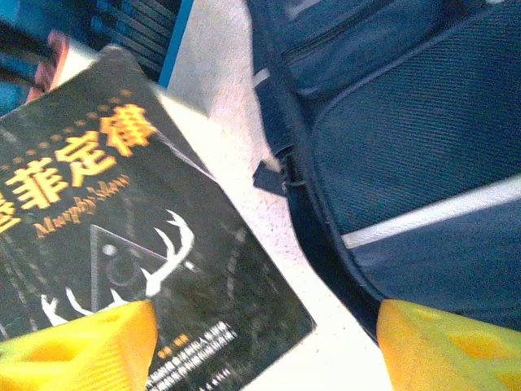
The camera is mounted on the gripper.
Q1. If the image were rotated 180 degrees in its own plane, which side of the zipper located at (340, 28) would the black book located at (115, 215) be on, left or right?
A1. right

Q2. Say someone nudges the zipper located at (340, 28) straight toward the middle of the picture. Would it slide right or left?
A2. left

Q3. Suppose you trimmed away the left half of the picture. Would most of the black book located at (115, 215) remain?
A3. no

